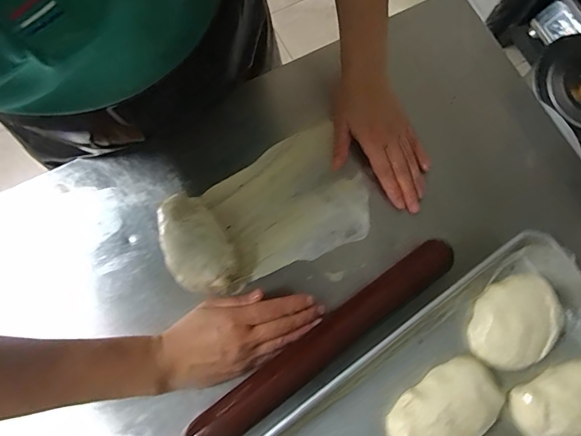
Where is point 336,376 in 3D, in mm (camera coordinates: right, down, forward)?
(52, 174, 443)

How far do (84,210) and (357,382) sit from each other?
35.5 centimetres

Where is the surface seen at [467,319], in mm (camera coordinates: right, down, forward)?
(196, 111, 430)

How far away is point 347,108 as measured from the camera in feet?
1.471

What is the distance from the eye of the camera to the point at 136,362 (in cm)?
37.8

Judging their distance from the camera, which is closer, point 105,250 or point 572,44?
point 105,250

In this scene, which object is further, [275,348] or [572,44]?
[572,44]

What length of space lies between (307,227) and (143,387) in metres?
0.223

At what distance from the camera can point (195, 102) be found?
606 mm

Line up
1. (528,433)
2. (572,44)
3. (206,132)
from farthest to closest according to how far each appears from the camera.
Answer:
(572,44) → (206,132) → (528,433)

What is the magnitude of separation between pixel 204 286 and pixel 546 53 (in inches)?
47.08

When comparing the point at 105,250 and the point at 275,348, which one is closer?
the point at 275,348

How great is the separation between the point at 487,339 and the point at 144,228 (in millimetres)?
395

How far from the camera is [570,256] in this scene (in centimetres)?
39.5

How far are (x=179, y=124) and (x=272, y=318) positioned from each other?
34.2 cm

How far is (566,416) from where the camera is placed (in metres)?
0.386

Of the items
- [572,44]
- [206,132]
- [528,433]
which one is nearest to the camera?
[528,433]

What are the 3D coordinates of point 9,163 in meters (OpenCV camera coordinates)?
(-0.971, -0.190, 1.489)

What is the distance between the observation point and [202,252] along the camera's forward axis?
0.410 meters

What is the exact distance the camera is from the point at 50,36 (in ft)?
0.713

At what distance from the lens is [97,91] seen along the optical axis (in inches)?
12.71

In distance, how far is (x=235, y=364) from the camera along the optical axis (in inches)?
15.76

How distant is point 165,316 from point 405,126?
1.102 feet
